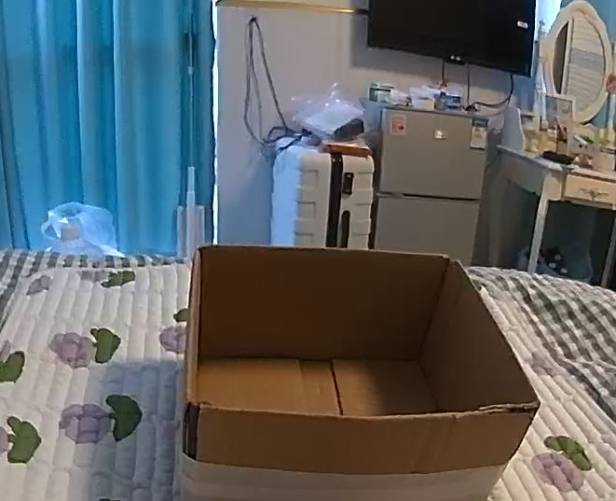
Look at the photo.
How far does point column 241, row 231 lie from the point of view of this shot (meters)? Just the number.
2.332
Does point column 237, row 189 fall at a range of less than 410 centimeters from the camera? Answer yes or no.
Yes.
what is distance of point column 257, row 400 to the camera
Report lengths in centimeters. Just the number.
45.1
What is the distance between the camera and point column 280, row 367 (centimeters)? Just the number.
49.0
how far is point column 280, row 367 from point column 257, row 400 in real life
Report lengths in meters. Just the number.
0.047
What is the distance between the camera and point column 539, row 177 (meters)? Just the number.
1.992
